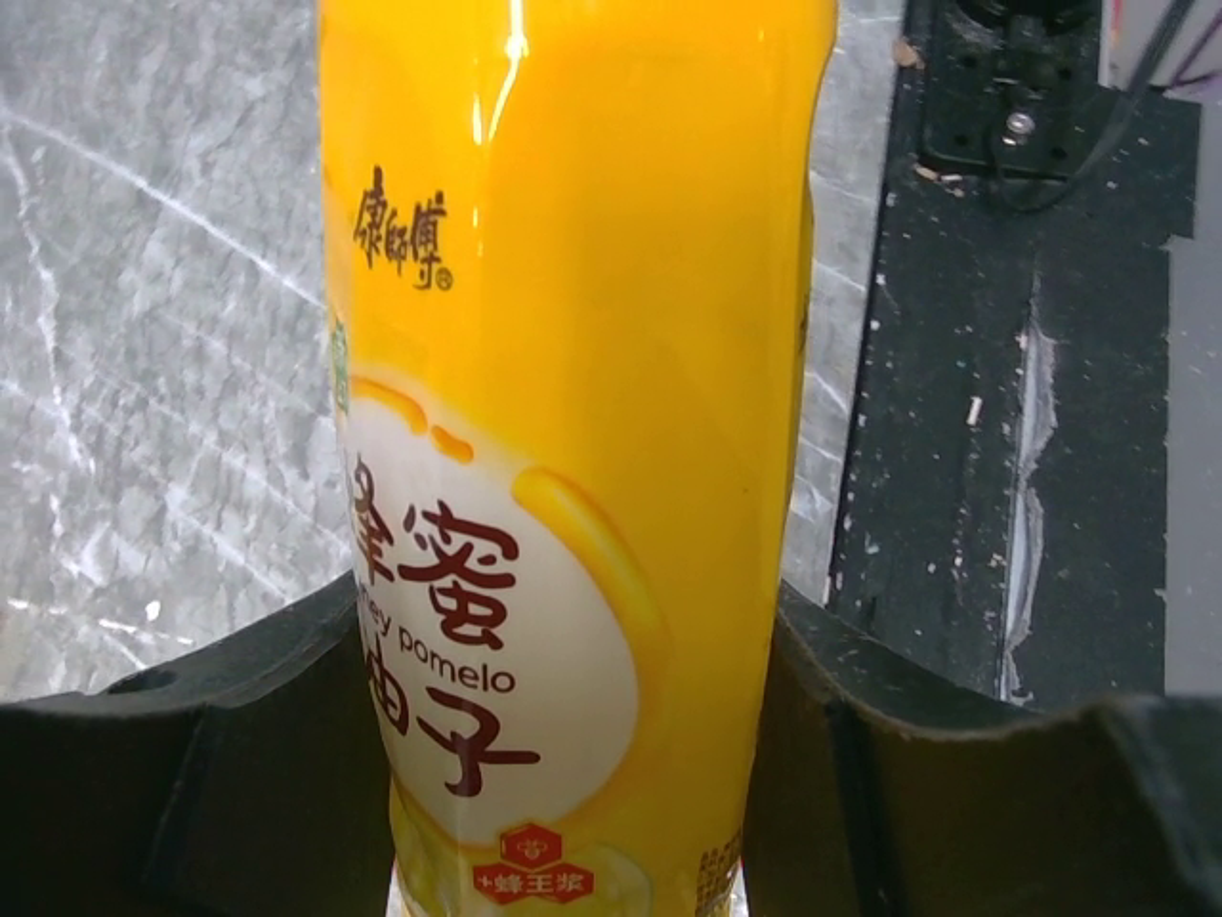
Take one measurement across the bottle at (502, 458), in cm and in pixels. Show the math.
Real size ~ 4.4 cm
Opposite edges: (346, 458), (791, 458)
Size in pixels = 791 - 346 = 445 px
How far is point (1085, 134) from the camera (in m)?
0.311
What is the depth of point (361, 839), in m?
0.100
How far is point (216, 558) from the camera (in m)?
0.295
